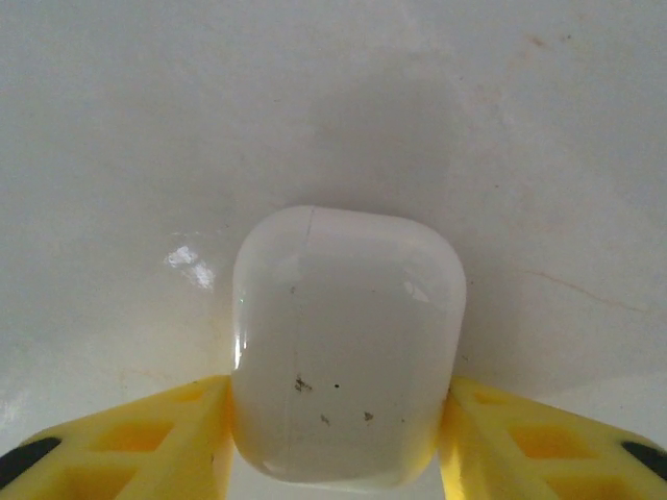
Sideways and up-down adjustment to point the claw at the white charging case seen at (347, 344)?
=> The move is 0.2 cm right and 2.3 cm up.
Tell me the distance from the viewpoint to the white charging case seen at (347, 344).
=> I'd say 7.5 cm.
